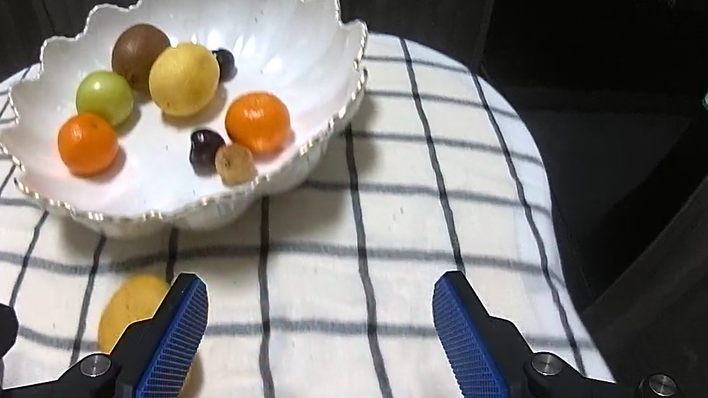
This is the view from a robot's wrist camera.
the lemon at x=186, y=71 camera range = 30.2cm
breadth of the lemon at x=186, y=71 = 5.7cm
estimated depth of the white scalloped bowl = 36.5cm
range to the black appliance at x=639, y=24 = 38.0cm
